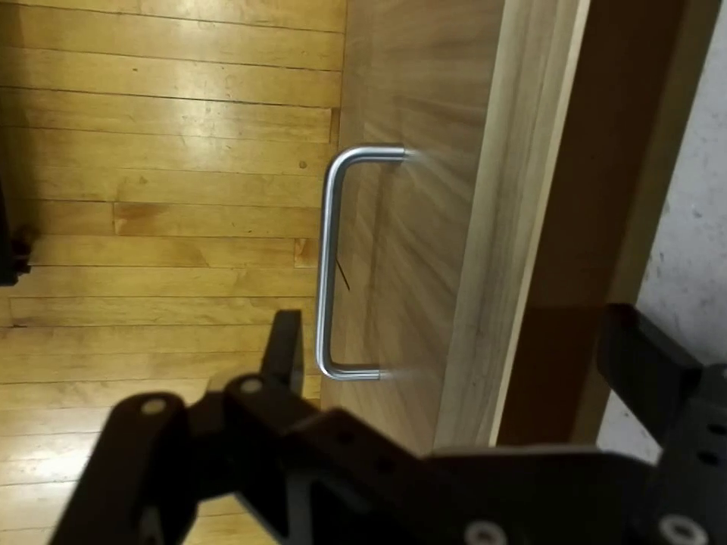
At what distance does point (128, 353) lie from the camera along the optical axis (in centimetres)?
101.0

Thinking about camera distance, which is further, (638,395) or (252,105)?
(252,105)

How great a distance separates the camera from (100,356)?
1001 millimetres

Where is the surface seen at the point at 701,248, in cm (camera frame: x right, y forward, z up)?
(8.4, 14.2, 0.6)

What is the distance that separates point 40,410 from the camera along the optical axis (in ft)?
3.331

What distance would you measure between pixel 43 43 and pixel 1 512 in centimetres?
89.2

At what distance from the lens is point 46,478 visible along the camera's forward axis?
1.073 meters

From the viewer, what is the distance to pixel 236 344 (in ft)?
3.451

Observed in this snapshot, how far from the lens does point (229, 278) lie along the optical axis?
39.27 inches

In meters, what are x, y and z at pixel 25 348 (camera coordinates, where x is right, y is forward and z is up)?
(-0.598, 0.964, -0.135)

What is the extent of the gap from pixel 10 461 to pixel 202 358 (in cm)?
41.7

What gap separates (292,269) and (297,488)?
0.929 m

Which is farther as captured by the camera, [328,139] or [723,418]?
[328,139]

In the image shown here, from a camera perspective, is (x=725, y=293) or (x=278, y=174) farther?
(x=278, y=174)

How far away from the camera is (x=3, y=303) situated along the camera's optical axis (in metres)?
0.927

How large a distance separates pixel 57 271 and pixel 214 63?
0.438 m

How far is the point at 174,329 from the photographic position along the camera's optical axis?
101.2 centimetres

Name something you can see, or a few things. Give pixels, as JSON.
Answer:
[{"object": "metal handle", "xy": [329, 256]}]
